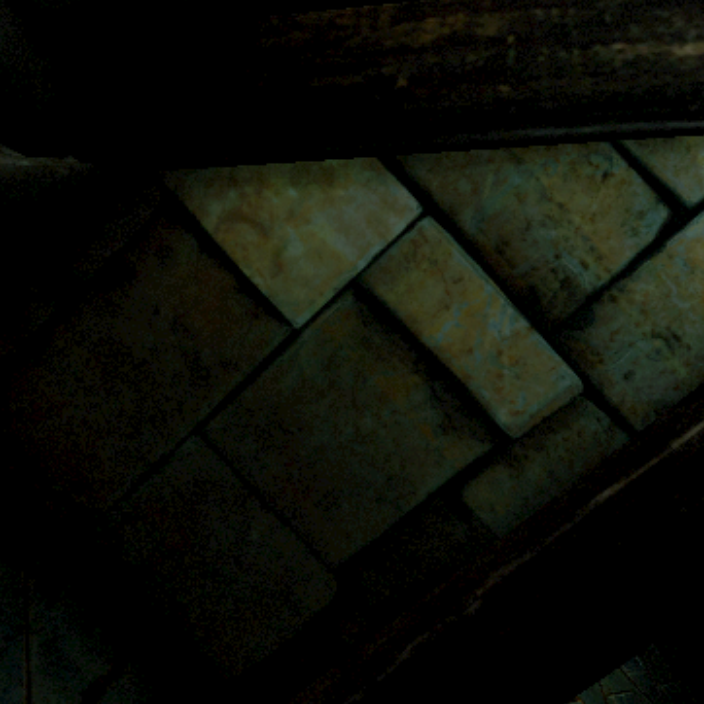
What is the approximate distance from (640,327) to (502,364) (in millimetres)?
318

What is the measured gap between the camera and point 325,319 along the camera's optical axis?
152 centimetres

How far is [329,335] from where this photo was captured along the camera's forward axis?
1529mm

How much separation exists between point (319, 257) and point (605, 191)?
667mm

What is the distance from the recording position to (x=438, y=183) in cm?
139

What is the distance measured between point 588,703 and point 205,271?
357cm

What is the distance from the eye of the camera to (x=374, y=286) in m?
1.48

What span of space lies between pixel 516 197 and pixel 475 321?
303mm

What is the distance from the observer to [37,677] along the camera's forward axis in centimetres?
150

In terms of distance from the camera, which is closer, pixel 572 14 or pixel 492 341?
pixel 572 14

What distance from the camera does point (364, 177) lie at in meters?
1.41

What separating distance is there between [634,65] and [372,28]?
565mm

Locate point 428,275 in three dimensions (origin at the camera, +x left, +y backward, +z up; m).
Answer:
(-0.18, -1.45, 0.19)

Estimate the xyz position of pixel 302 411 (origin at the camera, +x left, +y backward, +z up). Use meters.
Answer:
(0.12, -1.59, -0.14)

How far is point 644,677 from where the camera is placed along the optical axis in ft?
16.3

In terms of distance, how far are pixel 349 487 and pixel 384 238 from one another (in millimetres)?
634

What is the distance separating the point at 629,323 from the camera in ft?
4.66

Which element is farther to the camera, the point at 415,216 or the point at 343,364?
the point at 343,364

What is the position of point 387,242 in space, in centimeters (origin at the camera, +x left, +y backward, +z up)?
(-9, -145, 27)

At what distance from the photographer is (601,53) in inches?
49.0
